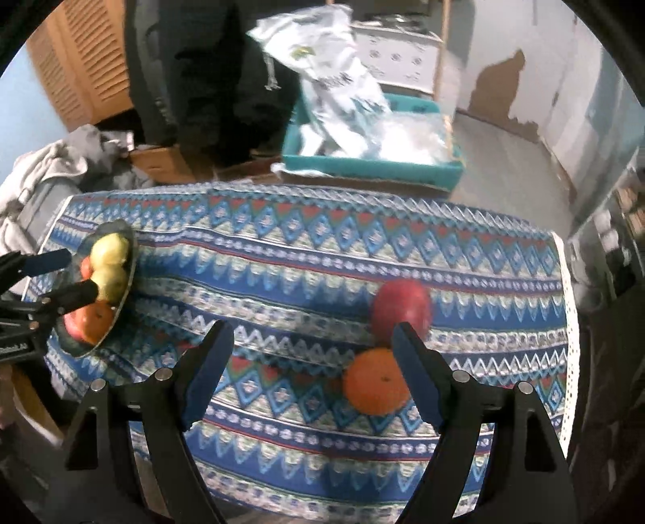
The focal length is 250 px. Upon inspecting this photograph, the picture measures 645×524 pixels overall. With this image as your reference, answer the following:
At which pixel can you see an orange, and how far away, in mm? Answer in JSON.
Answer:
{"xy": [375, 381], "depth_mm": 191}

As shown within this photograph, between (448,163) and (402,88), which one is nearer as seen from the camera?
(448,163)

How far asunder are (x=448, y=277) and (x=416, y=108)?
1.559 feet

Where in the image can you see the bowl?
(77, 347)

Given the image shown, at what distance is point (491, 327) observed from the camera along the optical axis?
0.244 metres

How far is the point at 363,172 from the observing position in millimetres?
425

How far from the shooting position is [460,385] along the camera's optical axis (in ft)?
0.216

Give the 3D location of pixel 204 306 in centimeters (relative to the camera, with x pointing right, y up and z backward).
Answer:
(-12.9, -5.4, -27.5)

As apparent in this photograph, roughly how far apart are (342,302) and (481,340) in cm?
18.1

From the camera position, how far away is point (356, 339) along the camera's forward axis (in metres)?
0.262

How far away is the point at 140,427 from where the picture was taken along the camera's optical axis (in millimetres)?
189

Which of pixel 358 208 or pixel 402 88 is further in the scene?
pixel 402 88

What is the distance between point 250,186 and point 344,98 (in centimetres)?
25.9

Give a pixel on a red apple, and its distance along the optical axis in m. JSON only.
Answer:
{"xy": [401, 308], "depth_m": 0.214}

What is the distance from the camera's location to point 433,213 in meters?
0.303

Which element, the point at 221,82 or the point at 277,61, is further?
the point at 221,82

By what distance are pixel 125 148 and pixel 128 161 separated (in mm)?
65

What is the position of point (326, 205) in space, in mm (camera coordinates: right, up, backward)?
(19, 73, -322)

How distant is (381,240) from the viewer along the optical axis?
304 millimetres

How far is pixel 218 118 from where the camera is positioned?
0.505 metres
